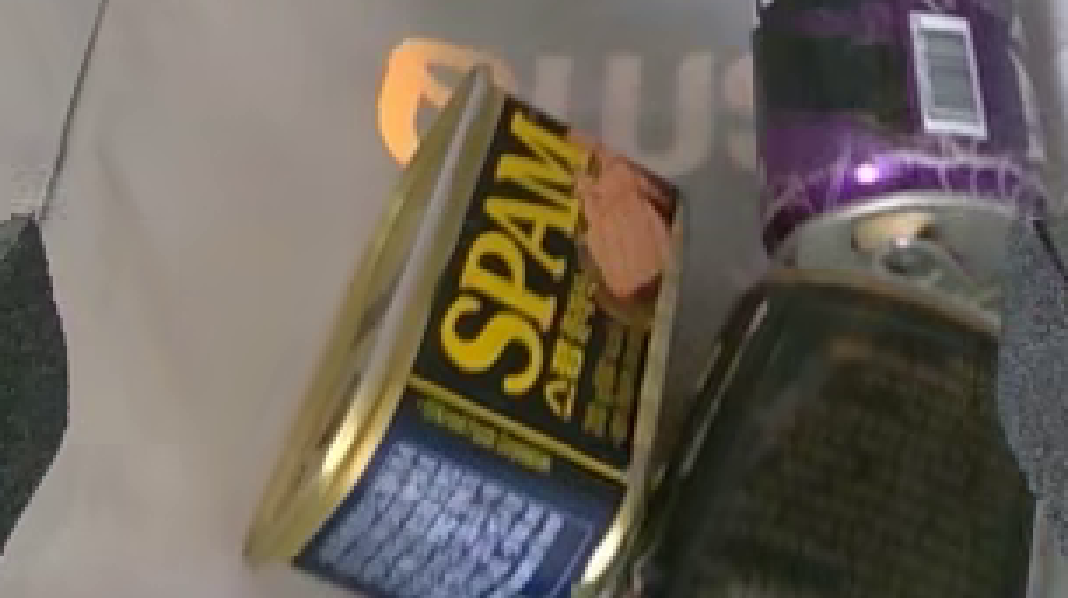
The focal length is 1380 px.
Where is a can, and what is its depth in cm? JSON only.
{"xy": [460, 477], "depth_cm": 21.4}
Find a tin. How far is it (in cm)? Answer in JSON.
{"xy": [887, 40], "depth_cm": 26.2}
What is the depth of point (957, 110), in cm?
25.1
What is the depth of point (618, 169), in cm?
26.4
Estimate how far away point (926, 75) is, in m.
0.256
